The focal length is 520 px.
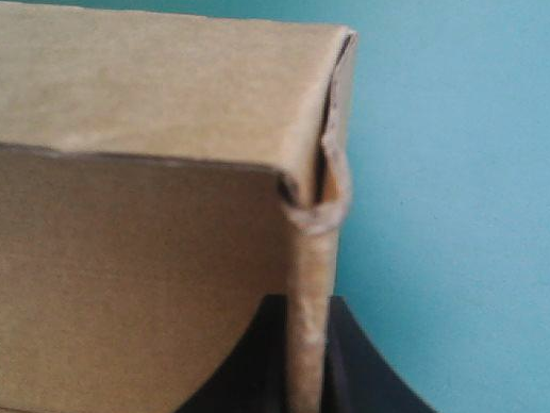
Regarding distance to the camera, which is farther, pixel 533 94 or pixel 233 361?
pixel 533 94

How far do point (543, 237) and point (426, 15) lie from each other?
0.374 feet

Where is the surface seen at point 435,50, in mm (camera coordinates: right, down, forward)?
(74, -72, 240)

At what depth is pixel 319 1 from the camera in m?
0.249

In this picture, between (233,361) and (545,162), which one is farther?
(545,162)

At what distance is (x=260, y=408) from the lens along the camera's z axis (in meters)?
0.075

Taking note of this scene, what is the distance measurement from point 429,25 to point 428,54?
0.014 metres

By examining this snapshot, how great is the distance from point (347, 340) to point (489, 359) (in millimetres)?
160

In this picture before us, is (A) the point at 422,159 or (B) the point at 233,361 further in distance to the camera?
(A) the point at 422,159

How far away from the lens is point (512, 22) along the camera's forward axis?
23.5 centimetres

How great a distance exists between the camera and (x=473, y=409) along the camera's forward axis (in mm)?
228

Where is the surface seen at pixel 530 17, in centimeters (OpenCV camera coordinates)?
(11.6, -8.6, 23.4)

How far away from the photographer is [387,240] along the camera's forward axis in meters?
0.238

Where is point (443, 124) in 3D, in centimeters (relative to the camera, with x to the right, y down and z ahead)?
(7.7, -3.8, 23.7)

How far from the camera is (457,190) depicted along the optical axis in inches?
9.23

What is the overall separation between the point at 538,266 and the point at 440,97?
0.284 feet

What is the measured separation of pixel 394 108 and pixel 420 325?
99mm

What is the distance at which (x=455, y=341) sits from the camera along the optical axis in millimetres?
231

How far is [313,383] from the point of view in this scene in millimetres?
93

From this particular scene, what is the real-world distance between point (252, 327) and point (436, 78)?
0.585 feet

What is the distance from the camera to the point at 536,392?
0.224 meters
